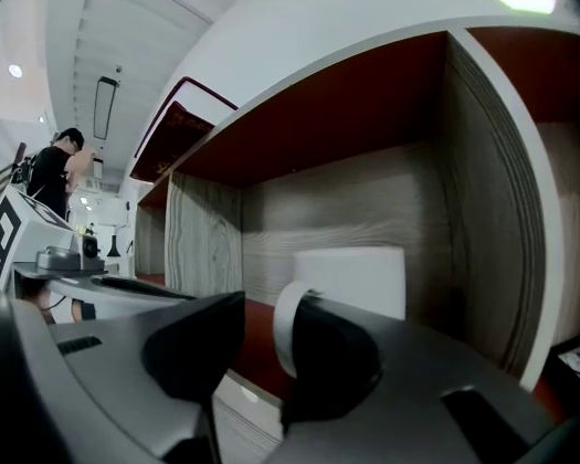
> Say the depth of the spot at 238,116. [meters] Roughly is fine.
0.11m
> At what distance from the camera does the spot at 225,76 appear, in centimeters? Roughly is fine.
36cm
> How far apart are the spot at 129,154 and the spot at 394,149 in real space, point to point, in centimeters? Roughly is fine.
395cm
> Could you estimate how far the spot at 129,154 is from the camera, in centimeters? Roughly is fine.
212cm
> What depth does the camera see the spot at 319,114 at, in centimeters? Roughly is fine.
12cm
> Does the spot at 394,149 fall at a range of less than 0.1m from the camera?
no
